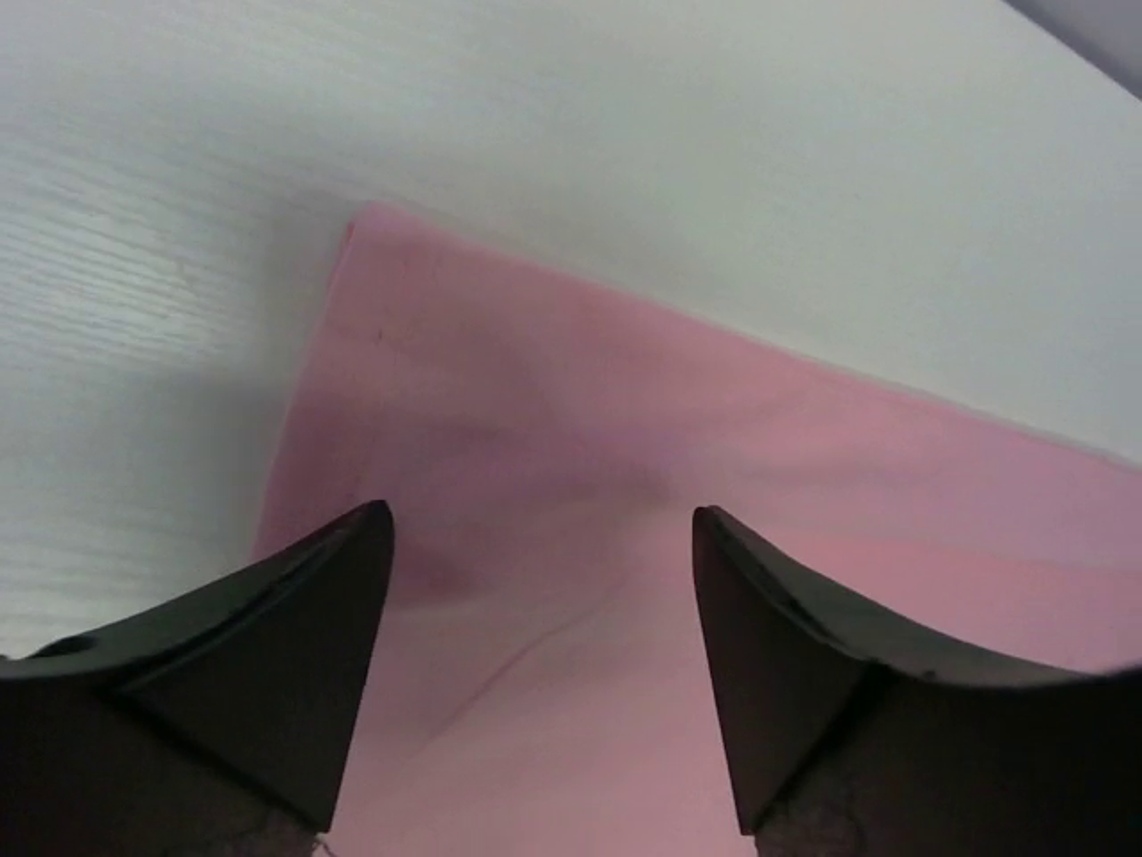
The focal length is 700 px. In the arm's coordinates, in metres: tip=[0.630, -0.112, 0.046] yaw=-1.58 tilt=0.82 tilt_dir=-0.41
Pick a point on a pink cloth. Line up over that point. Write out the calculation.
Pink cloth: at (541, 420)
Going straight down, the gripper lands at: (509, 493)
Error right in the picture ≈ 0.008 m
Error up in the picture ≈ 0.018 m
Picture right, in the arm's axes = (cos(yaw), sin(yaw)) = (cos(-1.58), sin(-1.58)) = (-0.009, -1.000)
Picture up, in the arm's axes = (-sin(yaw), cos(yaw)) = (1.000, -0.009)
Move = error right × picture right + error up × picture up = 0.008 × (-0.009, -1.000) + 0.018 × (1.000, -0.009) = (0.018, -0.008) m
Target = tip + move = (0.630, -0.112) + (0.018, -0.008) = (0.648, -0.120) m
Length of the move = √(0.018² + (-0.008)²) = 0.01970 m
Lined up before moving (within 0.02 m)? 0.01970 < 0.02, so yes
